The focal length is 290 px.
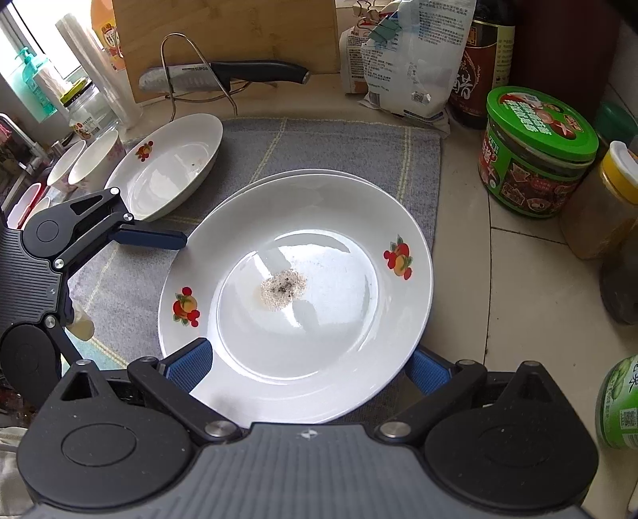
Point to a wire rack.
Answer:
[217, 72]

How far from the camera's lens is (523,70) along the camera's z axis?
0.18 meters

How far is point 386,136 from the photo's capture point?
0.28 meters

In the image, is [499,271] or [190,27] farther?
[190,27]

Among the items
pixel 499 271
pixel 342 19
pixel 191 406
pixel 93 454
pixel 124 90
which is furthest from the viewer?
pixel 124 90

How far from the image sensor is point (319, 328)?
0.17m

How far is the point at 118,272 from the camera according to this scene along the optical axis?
0.28 metres

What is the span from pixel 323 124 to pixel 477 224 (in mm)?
198

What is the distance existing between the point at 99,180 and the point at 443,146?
0.45 meters

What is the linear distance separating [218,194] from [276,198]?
0.11 metres

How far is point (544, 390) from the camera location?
0.06m

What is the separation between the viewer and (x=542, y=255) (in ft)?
0.62

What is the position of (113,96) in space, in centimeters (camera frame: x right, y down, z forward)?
(-37.0, -32.4, 39.6)

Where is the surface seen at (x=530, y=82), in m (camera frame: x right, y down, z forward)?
(0.214, -0.182, 0.186)

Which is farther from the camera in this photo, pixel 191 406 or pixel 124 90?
pixel 124 90

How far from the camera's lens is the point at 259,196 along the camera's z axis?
205 mm

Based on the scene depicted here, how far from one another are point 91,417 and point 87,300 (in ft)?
1.02

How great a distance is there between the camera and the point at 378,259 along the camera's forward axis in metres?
0.18
